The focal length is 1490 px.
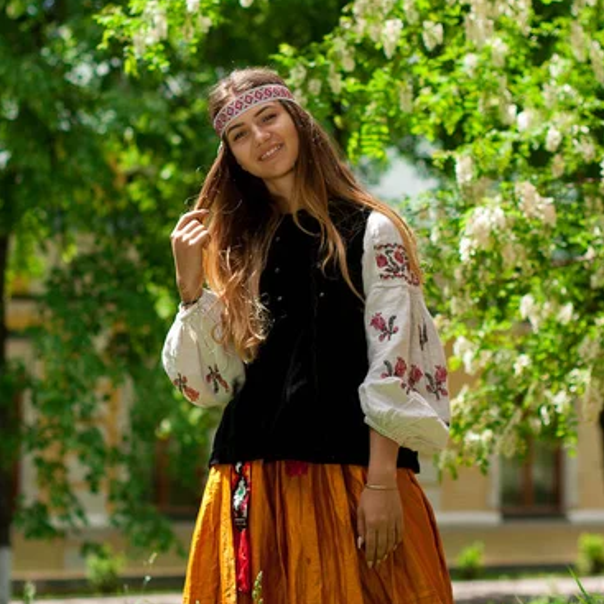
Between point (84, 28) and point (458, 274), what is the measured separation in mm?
4312

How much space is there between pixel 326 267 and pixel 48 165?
731 cm

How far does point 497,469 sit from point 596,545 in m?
1.89

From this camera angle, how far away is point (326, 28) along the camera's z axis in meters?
11.7

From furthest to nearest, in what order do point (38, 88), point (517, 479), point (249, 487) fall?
1. point (517, 479)
2. point (38, 88)
3. point (249, 487)

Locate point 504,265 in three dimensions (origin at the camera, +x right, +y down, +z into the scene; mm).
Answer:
(883, -157, 6519)

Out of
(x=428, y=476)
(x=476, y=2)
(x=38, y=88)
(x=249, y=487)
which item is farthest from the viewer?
(x=428, y=476)

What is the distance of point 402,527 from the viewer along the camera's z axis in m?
3.22

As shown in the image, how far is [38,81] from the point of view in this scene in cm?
994

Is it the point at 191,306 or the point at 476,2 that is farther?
the point at 476,2

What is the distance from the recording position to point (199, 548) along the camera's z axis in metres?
3.32

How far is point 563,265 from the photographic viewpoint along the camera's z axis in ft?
22.5

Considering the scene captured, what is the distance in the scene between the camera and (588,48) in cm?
675

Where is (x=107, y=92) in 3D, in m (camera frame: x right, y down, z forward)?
(-1.32, -1.42, 10.17)

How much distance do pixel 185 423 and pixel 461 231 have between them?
16.7 ft

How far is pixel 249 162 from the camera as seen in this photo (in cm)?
344

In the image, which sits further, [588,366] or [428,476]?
[428,476]

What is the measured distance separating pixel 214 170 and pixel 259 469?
0.74 metres

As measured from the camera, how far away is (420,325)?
10.8 ft

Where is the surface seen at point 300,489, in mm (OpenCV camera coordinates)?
(-4, 413, 3263)

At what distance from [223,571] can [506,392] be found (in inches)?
159

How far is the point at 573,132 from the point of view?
6.70m
